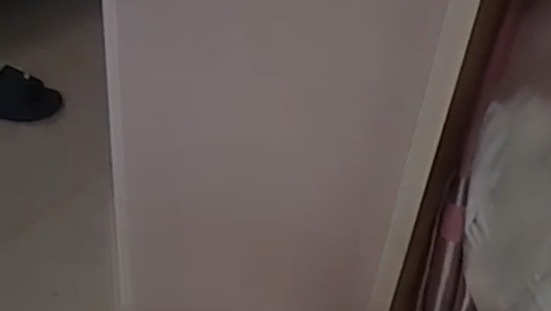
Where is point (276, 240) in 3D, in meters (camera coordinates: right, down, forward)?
(0.001, 0.099, 0.775)

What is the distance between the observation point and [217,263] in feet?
2.673

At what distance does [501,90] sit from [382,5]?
0.113m

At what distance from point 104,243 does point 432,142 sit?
2.496 ft

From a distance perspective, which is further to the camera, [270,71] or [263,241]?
[263,241]

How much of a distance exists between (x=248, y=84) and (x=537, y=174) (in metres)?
0.302

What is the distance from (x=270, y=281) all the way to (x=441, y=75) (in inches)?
16.51

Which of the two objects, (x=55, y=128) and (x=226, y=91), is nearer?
(x=226, y=91)

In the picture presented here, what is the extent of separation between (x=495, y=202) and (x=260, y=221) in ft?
1.221

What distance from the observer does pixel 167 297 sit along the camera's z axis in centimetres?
86.1

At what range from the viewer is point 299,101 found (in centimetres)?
62.3

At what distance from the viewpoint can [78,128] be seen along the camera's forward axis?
1.370 m

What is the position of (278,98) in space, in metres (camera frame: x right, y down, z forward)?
(0.003, -0.054, 0.627)

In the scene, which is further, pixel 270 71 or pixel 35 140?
pixel 35 140

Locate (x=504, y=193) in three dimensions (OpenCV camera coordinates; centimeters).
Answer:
(14.7, 2.4, 42.4)

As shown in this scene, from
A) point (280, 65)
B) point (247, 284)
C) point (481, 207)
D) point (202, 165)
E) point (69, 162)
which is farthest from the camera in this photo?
point (69, 162)

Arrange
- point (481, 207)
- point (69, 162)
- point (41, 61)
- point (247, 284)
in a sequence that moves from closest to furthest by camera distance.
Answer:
1. point (481, 207)
2. point (247, 284)
3. point (69, 162)
4. point (41, 61)

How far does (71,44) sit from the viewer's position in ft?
4.752

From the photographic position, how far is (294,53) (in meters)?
0.578

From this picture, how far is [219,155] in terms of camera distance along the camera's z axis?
0.707 m

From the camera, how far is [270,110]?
642 millimetres

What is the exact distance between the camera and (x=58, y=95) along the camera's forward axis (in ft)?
4.810

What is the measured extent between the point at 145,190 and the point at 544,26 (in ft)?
1.611
